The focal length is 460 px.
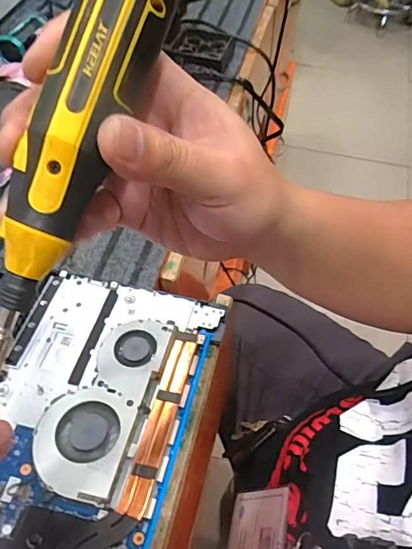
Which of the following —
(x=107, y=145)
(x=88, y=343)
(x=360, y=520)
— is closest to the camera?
(x=107, y=145)

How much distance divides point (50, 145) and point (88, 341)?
24.8 cm

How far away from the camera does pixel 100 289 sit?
44.2 cm

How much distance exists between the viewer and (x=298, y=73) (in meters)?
1.947

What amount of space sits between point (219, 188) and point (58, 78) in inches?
3.11

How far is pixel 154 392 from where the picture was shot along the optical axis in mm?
371

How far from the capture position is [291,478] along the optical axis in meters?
0.391

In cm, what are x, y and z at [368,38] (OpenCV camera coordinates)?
(81.5, -116.8, 230.6)

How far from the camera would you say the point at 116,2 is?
18.6cm

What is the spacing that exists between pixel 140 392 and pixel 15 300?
190 millimetres

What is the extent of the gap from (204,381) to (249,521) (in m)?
0.165

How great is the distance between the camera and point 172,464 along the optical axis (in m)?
0.342

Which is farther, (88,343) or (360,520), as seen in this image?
(88,343)

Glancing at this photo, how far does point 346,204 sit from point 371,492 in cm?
21.3

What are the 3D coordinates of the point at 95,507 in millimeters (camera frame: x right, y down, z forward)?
(-75, 163, 319)

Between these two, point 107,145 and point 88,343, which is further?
point 88,343

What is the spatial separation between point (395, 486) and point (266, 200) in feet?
0.725

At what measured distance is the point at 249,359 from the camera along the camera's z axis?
59.3 centimetres

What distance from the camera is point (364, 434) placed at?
1.211ft

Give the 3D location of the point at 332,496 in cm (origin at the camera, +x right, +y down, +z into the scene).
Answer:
(10.1, 17.7, 34.9)

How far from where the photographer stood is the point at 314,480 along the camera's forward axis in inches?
14.51

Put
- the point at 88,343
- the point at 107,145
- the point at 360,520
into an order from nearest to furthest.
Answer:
the point at 107,145 → the point at 360,520 → the point at 88,343
